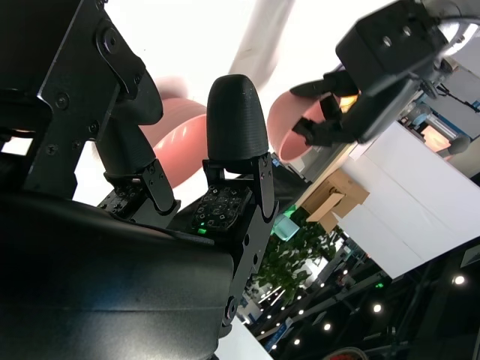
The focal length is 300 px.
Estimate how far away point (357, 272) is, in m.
4.534
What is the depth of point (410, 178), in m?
2.002
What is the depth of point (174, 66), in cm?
30.5
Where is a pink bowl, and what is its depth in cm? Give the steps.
Pixel: (289, 108)
Endpoints: (277, 154), (305, 98)
Apparent size = √((305 - 277)² + (154 - 98)²) = 63 px
Real size ≈ 8.0 cm
Depth = focal length × real size / apparent size = 300 × 8.0 / 63 = 38.1 cm
